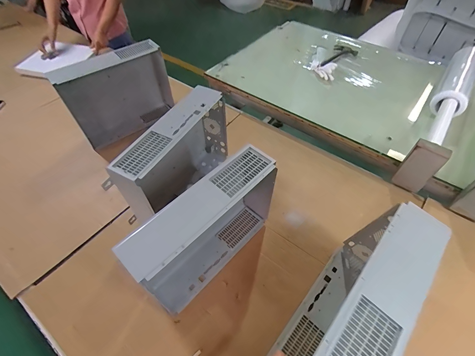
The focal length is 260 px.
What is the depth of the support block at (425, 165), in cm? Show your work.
Endpoints: (437, 144), (403, 188)
Real span ≈ 19.4 cm
Apparent span = √((437 − 403)² + (188 − 144)²) = 56 px
Depth = focal length × real span / apparent span = 260 × 19.4 / 56 = 90.1 cm
